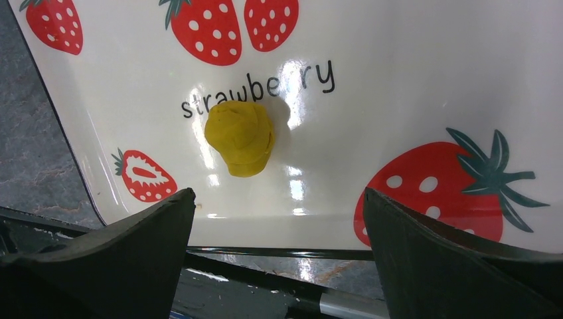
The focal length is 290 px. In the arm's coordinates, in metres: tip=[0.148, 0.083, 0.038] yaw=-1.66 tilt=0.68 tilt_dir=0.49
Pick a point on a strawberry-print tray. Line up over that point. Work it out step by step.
Strawberry-print tray: pixel (407, 90)
Where the gripper would land: (299, 172)
Gap right in the picture ≈ 0.056 m
Gap up in the picture ≈ 0.052 m
Picture right, in the arm's axes = (cos(yaw), sin(yaw)) = (cos(-1.66), sin(-1.66)) = (-0.089, -0.996)
Picture up, in the arm's axes = (-sin(yaw), cos(yaw)) = (0.996, -0.089)
Move = gap right * picture right + gap up * picture up = 0.056 * (-0.089, -0.996) + 0.052 * (0.996, -0.089) = (0.047, -0.060) m
Goal = tip + move = (0.148, 0.083) + (0.047, -0.060) = (0.195, 0.023) m
Length of the move = sqrt(0.047^2 + (-0.060)^2) = 0.076 m
Lined up before moving (within 0.02 m)? 0.076 >= 0.02, so no
